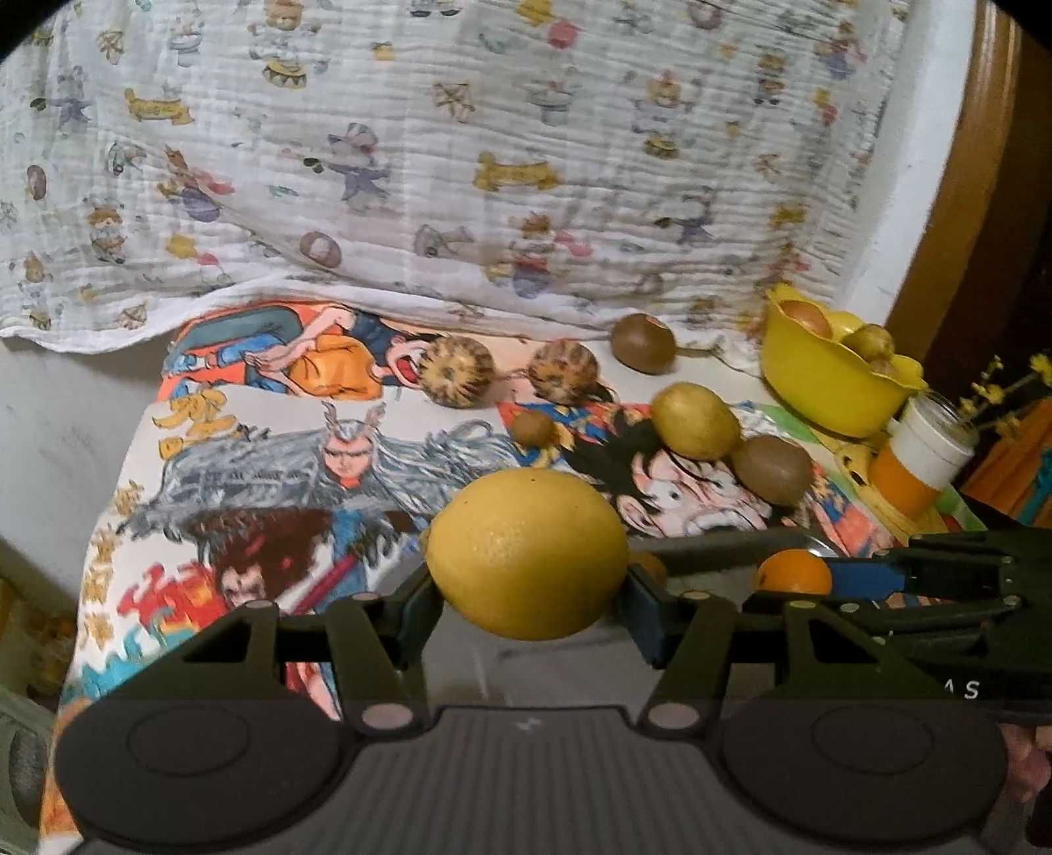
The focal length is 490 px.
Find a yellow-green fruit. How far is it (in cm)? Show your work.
Location: (695, 421)
Opposite edges: (669, 450), (719, 397)
Apparent size = sqrt((719 - 669)**2 + (450 - 397)**2) = 73 px
Actual size ~ 5.4 cm
Depth = focal length * actual size / apparent size = 490 * 5.4 / 73 = 36.2 cm
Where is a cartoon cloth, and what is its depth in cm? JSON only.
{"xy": [263, 454], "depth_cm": 25.4}
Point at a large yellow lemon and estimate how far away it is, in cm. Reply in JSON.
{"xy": [526, 554], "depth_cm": 12.4}
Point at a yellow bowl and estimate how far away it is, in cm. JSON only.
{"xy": [836, 389], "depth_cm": 40.4}
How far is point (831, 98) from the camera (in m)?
0.338
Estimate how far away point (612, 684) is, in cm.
20.1
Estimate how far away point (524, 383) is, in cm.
39.5
